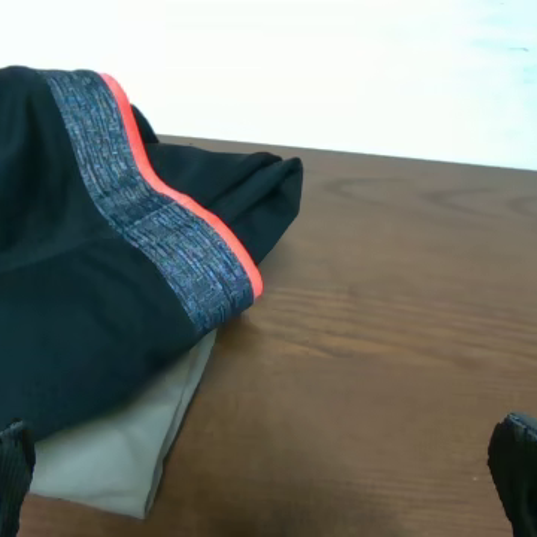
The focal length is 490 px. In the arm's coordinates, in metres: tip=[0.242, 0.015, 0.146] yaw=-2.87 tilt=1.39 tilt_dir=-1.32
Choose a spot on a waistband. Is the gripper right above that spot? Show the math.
Waistband: pixel (157, 224)
Where the gripper would land: below the picture
Offset right in the picture ≈ -0.047 m
Offset up in the picture ≈ 0.144 m
Picture right, in the arm's axes = (cos(yaw), sin(yaw)) = (cos(-2.87), sin(-2.87)) = (-0.963, -0.268)
Picture up, in the arm's axes = (-sin(yaw), cos(yaw)) = (0.268, -0.963)
Move = offset right · picture right + offset up · picture up = -0.047 · (-0.963, -0.268) + 0.144 · (0.268, -0.963) = (0.084, -0.126) m
Target = tip + move = (0.242, 0.015) + (0.084, -0.126) = (0.326, -0.111) m
Distance to move = √(0.084² + (-0.126)²) = 0.151 m
Lined up (within 0.02 m)? 0.151 ≥ 0.02, so no
